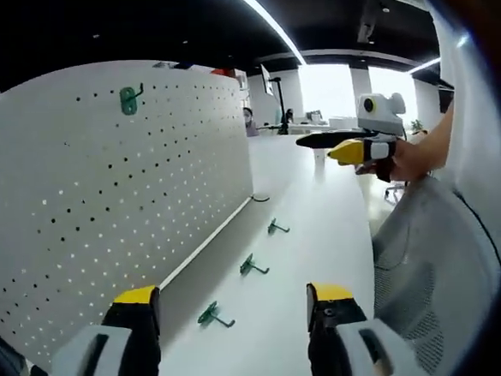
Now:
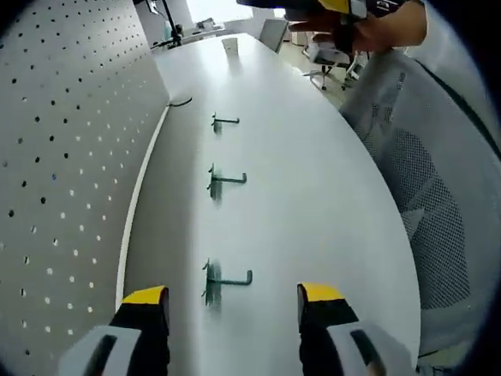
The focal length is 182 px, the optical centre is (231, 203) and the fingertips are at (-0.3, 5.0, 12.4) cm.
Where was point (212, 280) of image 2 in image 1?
[211, 314]
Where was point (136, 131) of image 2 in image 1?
[207, 205]
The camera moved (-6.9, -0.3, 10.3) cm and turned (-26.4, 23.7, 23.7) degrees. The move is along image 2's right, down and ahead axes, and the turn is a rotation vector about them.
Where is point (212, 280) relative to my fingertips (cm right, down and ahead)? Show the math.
Match in image 1: (211, 314)
Lens distortion: too large to triangulate
Depth ≈ 16.4 cm
Right of the camera ≈ -1.8 cm
Down from the camera ≈ 7.5 cm
From the fingertips = (right, down, depth) - fingertips = (-1.8, 7.5, 16.4) - (-0.3, 5.0, 12.4) = (-1.5, 2.5, 4.0) cm
Between the fingers? no
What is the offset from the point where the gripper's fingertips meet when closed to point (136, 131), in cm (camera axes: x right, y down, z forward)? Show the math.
Match in image 1: (207, 205)
Lens distortion: too large to triangulate
Depth ≈ 24.4 cm
Right of the camera ≈ -15.1 cm
Down from the camera ≈ -11.5 cm
From the fingertips = (right, down, depth) - fingertips = (-15.1, -11.5, 24.4) - (-0.3, 5.0, 12.4) = (-14.8, -16.5, 12.0) cm
Between the fingers? no
